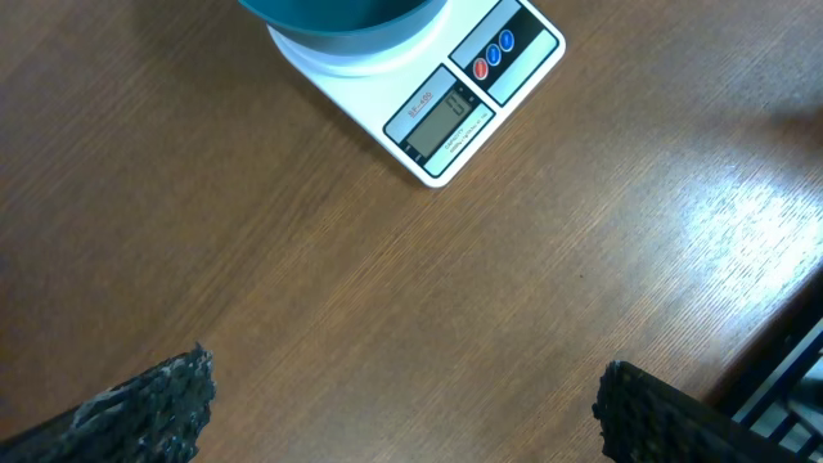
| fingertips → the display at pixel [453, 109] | 25.0 cm |
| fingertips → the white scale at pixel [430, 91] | 25.4 cm |
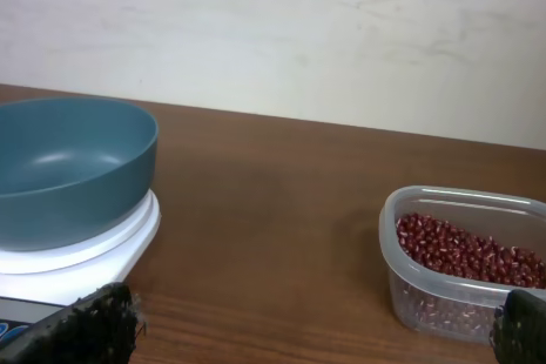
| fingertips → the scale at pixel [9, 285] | 28.5 cm |
